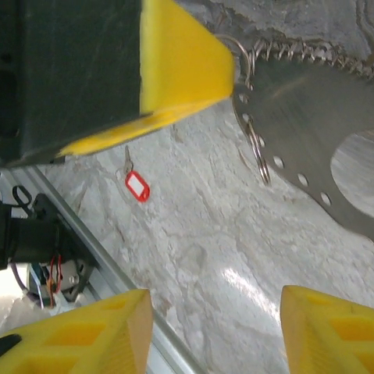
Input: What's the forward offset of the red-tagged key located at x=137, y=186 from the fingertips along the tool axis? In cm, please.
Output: 26.5 centimeters forward.
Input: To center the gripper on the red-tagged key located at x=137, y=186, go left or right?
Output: Looks like left.
